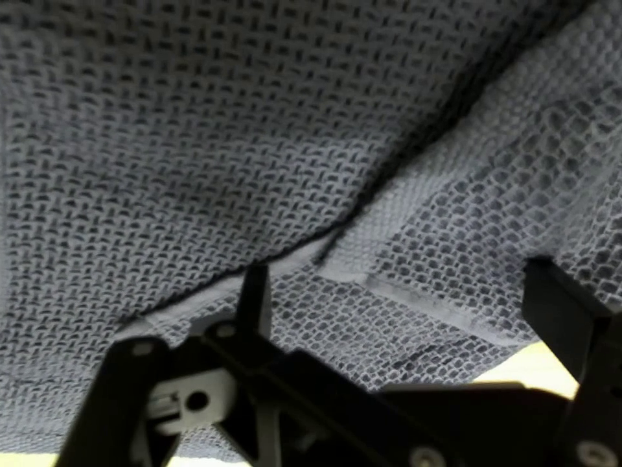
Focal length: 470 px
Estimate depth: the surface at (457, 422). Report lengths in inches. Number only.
3.4
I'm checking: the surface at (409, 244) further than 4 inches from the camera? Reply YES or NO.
YES
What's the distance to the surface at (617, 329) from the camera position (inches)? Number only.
4.2
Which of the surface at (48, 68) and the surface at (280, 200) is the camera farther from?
surface at (280, 200)
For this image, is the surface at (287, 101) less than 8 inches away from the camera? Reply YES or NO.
YES
